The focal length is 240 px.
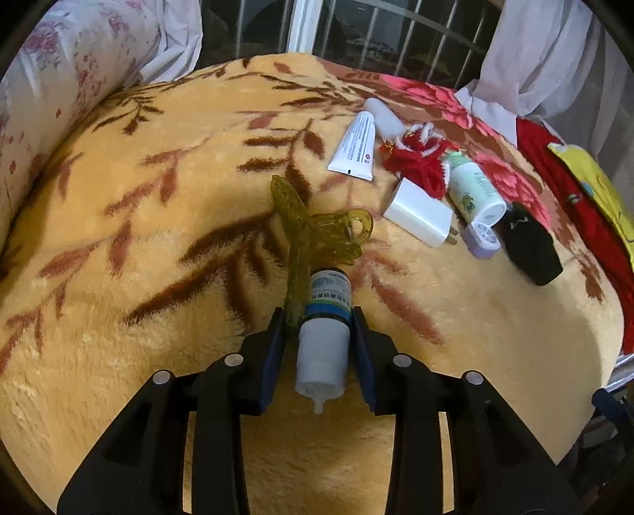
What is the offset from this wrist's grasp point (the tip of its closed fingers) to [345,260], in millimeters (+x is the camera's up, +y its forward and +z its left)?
(33, 5, -15)

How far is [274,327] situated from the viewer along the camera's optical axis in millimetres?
96

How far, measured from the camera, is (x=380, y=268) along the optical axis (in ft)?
0.498

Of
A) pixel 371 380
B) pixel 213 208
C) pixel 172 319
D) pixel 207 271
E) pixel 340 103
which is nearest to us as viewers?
pixel 371 380

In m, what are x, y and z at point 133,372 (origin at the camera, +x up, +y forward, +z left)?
(-0.051, 0.075, 0.081)

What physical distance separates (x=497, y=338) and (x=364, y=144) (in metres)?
0.197

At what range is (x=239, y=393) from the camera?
64 millimetres

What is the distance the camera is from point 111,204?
0.134 meters

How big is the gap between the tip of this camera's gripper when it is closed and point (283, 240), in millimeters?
54

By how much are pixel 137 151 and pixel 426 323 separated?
26.7 cm

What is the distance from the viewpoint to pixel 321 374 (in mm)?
82

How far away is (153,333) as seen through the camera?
91mm

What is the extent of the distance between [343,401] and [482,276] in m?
0.153

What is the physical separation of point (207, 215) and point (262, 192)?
4.2cm

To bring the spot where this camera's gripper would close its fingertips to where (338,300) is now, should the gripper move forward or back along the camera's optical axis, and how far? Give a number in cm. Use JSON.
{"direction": "back", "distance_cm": 2.3}

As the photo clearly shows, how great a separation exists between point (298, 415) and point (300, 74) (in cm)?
47.6

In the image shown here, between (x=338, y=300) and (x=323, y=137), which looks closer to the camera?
(x=338, y=300)

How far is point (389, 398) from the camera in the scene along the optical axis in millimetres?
63

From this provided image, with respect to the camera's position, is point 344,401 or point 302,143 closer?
point 344,401

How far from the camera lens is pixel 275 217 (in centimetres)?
15.9

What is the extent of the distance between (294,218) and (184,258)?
2.71 inches

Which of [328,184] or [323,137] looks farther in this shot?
[323,137]

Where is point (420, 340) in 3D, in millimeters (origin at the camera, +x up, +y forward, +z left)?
(-42, 111, -51)

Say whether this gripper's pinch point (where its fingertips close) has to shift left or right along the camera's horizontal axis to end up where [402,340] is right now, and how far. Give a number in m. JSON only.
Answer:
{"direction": "right", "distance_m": 0.042}

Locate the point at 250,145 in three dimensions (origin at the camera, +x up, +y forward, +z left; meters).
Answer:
(0.097, 0.192, 0.060)

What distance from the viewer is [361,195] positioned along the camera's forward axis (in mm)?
191

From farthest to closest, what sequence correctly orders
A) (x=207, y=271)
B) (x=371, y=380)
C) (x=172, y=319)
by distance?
(x=207, y=271) → (x=172, y=319) → (x=371, y=380)
